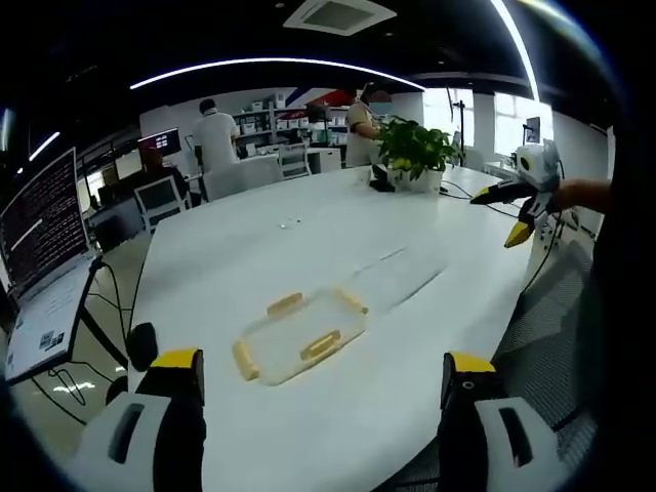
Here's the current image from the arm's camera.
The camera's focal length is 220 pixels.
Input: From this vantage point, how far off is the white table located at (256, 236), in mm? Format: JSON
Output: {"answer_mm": 579}
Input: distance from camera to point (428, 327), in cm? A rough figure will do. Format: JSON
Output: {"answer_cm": 28}
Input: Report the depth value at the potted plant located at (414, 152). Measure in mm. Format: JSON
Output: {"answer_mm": 745}
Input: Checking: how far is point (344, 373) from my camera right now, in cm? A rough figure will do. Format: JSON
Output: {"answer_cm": 24}
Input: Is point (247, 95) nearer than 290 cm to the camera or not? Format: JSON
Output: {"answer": false}
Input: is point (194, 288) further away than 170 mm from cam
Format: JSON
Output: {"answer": true}
